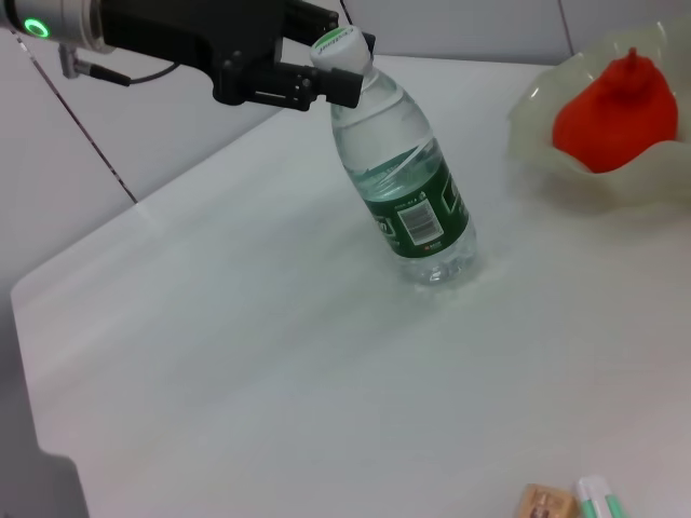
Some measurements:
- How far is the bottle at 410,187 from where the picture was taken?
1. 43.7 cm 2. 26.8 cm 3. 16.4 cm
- 1
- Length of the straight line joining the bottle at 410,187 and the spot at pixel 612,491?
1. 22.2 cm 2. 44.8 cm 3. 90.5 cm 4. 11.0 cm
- 1
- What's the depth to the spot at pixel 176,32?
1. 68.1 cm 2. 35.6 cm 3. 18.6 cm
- 2
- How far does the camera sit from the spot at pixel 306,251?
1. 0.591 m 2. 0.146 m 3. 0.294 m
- 1
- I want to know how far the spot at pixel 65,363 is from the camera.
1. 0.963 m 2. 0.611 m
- 2
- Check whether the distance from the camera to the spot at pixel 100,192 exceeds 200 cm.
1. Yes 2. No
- 2
